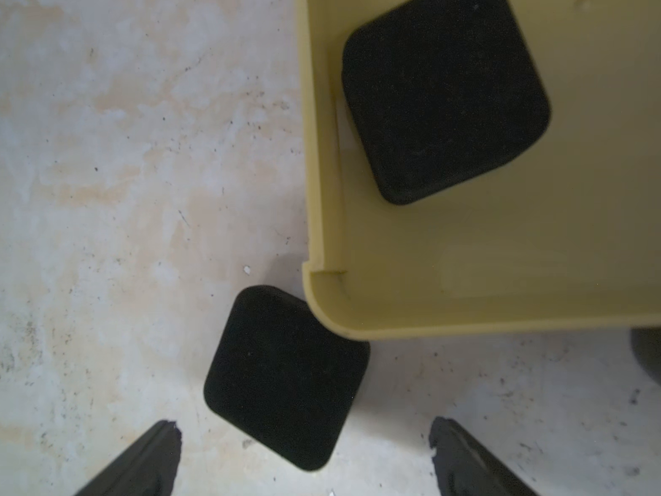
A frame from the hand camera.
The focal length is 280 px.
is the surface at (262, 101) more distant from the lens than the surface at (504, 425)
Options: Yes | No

Yes

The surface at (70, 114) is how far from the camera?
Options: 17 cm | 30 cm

17 cm

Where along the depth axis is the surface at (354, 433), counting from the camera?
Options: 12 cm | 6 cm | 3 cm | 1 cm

12 cm

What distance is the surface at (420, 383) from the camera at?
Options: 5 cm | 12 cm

12 cm

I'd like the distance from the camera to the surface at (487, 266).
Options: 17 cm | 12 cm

12 cm

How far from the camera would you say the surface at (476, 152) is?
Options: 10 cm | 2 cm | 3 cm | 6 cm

10 cm

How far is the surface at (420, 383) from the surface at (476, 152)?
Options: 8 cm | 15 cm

8 cm

